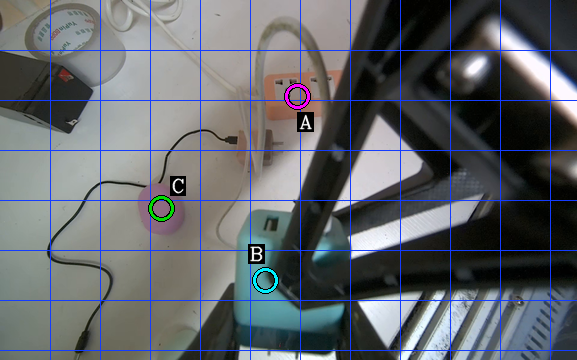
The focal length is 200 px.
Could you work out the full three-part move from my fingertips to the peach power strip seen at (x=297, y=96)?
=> 1.3 cm to the right, then 5.9 cm up, then 22.5 cm forward
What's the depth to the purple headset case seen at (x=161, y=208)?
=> 23.2 cm
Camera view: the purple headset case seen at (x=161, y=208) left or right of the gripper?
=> left
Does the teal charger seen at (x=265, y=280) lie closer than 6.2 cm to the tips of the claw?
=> yes
